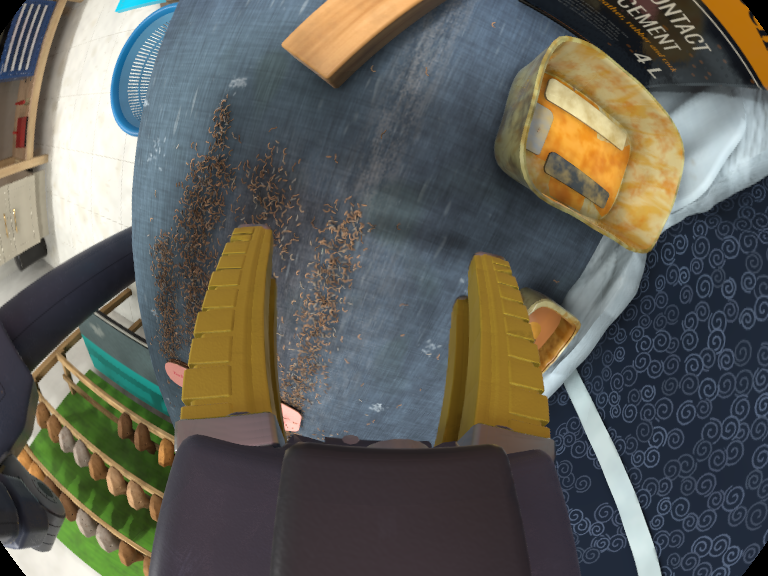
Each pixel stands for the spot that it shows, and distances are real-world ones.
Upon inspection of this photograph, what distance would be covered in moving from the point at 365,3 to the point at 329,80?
0.071 m

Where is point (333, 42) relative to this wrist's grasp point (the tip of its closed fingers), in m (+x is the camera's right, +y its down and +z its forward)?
(-0.029, -0.169, -0.005)

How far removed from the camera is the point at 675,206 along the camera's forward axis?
0.150m

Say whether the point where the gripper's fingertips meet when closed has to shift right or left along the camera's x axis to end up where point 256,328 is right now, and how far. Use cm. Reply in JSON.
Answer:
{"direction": "left", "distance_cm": 3.1}

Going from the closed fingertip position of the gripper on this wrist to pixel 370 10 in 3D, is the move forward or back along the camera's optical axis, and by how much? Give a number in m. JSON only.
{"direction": "back", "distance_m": 0.018}

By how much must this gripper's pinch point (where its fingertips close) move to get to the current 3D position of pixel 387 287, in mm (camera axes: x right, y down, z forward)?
(11, 7, 132)

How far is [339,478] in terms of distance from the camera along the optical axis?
0.027 metres

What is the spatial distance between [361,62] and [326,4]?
0.196 ft

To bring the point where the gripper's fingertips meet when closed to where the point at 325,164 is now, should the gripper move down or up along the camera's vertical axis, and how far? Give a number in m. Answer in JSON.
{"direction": "up", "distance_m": 0.101}

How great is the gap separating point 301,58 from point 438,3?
0.129 metres

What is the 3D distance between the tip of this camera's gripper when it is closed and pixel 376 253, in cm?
11.8

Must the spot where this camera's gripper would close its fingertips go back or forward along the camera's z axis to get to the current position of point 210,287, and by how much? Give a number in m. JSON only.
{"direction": "back", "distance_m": 0.062}

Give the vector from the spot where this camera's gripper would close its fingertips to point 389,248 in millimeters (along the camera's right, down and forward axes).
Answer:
(12, -30, 113)

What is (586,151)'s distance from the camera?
187 millimetres

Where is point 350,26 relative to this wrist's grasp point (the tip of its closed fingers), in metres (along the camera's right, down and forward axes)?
(-0.017, -0.181, -0.011)

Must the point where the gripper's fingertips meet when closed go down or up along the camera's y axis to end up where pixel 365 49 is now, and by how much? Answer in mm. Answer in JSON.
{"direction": "up", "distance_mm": 171}

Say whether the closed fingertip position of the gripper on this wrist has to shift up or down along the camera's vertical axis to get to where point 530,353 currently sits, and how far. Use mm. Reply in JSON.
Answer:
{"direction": "down", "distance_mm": 30}

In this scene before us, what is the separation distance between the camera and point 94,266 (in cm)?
38.3

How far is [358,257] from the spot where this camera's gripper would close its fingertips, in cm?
12.0

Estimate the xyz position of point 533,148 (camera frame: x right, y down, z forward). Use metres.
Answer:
(0.126, -0.118, 0.190)
